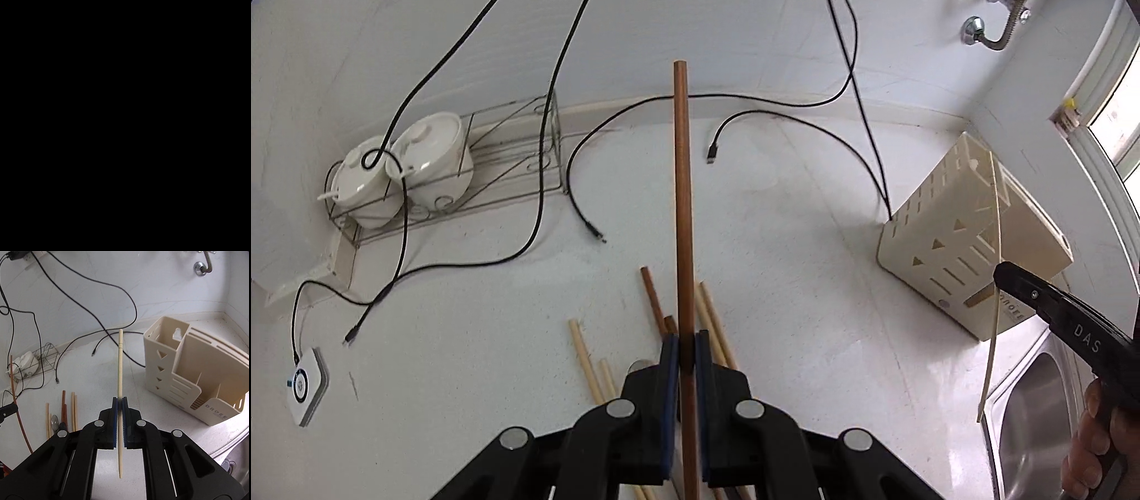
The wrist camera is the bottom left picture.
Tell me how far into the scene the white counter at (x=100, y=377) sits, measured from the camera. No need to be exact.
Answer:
35 cm.
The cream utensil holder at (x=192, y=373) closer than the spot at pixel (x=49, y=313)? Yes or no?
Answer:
Yes.
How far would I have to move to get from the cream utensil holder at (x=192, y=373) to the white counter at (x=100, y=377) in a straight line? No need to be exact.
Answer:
25 cm.
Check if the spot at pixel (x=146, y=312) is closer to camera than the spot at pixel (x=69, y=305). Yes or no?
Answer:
No.
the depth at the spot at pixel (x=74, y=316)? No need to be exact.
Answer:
36 cm.
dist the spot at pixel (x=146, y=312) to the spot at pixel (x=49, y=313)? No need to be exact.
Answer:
36 cm.
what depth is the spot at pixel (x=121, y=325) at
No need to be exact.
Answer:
43 cm.
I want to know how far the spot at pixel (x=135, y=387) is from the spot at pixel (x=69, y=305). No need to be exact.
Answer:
34 cm.
